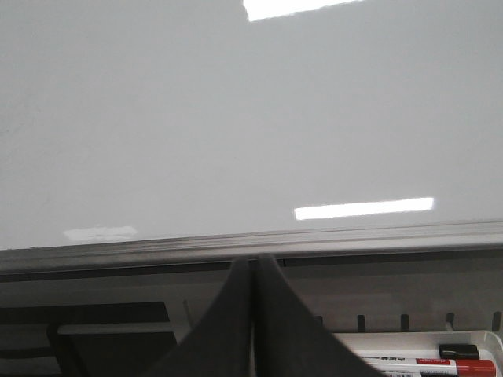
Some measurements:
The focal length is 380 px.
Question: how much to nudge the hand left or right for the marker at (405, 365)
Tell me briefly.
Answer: Looks like 14 centimeters to the right.

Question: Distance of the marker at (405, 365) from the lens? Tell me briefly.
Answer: Depth: 36 centimeters.

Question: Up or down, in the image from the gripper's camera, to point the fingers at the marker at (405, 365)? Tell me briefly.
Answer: Down, in the camera frame.

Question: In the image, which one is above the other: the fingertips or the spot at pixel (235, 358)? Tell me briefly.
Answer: The fingertips appear above the spot at pixel (235, 358) in the image.

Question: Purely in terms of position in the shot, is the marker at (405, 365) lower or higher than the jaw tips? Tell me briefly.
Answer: The marker at (405, 365) is lower in the shot.

